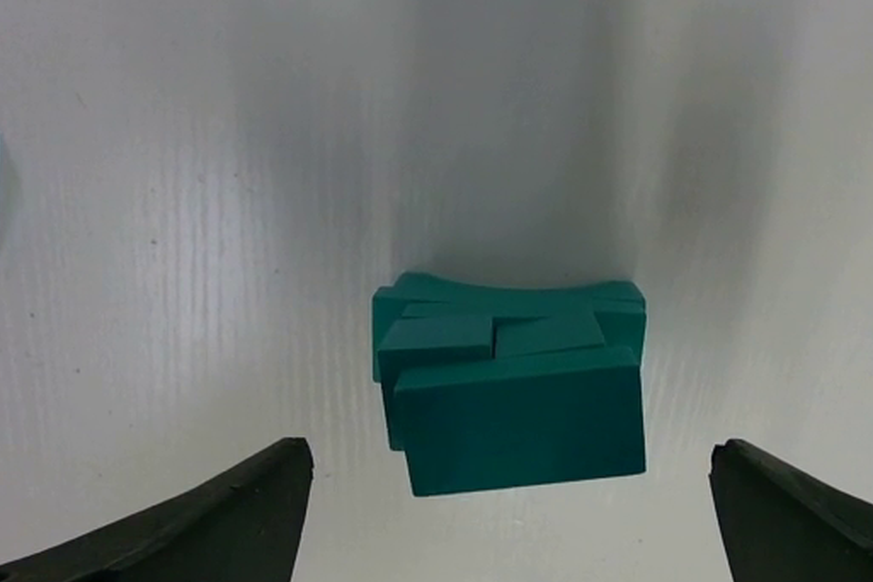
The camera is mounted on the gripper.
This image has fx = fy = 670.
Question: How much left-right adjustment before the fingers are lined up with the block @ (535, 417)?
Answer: About 0.2 in right, I think.

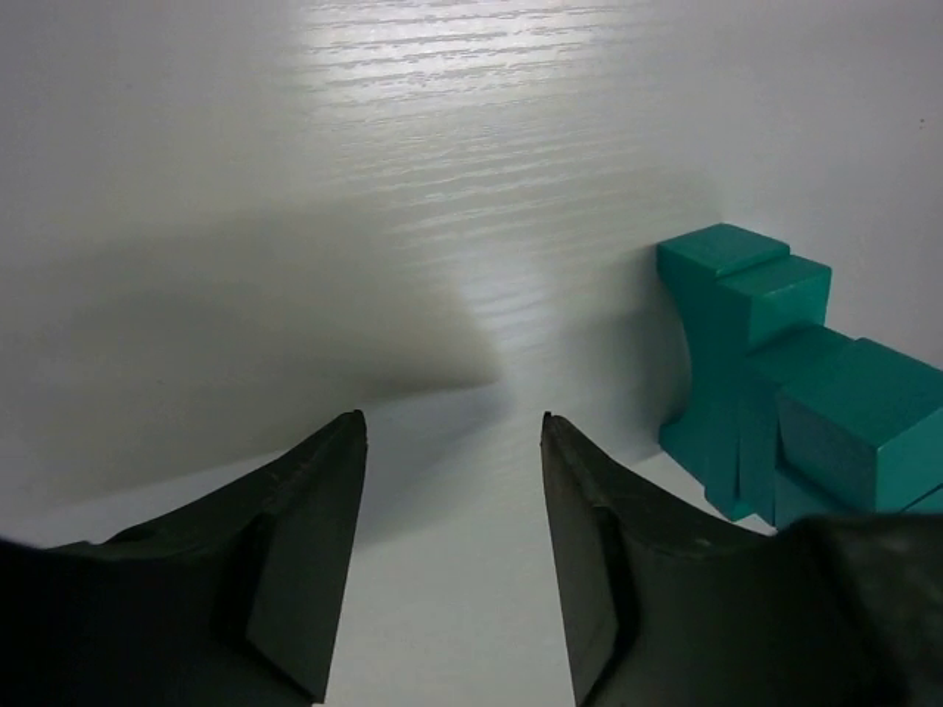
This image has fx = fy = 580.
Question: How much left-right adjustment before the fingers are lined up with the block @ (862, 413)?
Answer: About 3.4 in right, I think.

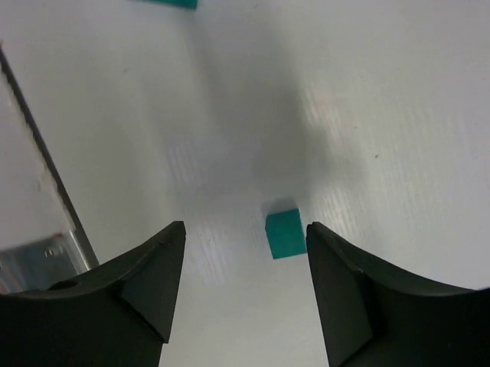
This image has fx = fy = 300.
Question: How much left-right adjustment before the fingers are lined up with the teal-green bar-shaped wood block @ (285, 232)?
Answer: About 1.1 in right, I think.

